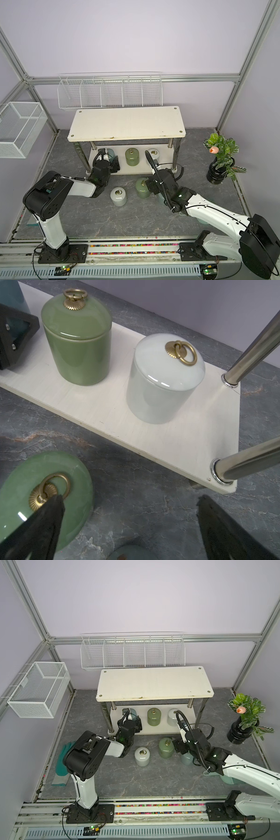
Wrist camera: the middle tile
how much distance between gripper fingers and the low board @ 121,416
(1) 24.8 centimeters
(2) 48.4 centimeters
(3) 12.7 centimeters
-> 3
